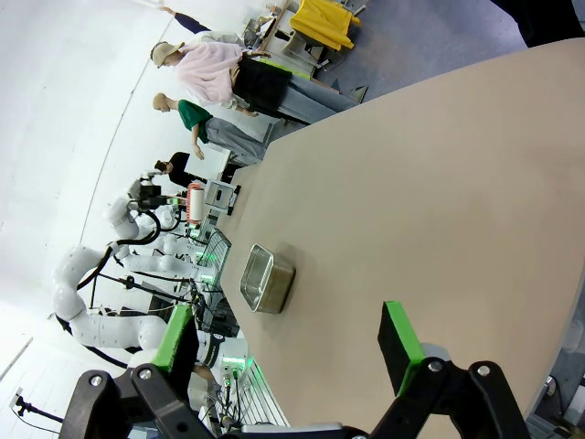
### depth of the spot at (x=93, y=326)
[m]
0.928 m or so.

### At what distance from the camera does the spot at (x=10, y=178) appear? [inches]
Approximately 148.1 in.

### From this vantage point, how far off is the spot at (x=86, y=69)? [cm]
It's roughly 402.8 cm from the lens.

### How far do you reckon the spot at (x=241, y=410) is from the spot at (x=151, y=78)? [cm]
Around 484.0 cm.

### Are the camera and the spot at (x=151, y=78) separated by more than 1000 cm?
No.

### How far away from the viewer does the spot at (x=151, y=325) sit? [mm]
Estimated at 977 mm.

